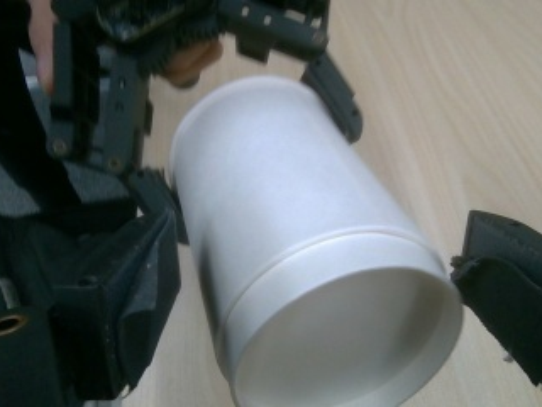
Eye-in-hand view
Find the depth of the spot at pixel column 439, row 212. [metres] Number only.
0.26
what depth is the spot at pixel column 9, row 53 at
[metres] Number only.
0.33
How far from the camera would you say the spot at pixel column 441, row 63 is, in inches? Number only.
13
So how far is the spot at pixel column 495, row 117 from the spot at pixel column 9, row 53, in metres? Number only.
0.42
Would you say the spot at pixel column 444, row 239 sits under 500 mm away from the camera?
Yes.
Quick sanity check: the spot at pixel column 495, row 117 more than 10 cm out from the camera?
Yes.
